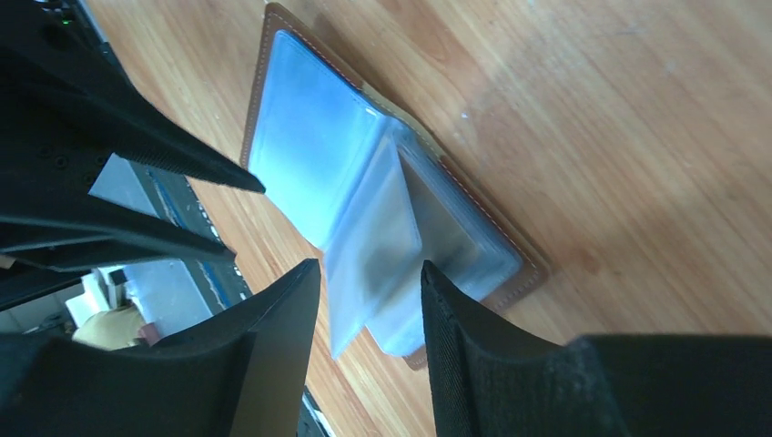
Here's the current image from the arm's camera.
[request] how far do the fingers have to go forward to get to the card holder located at x=368, y=187
[reply] 37mm
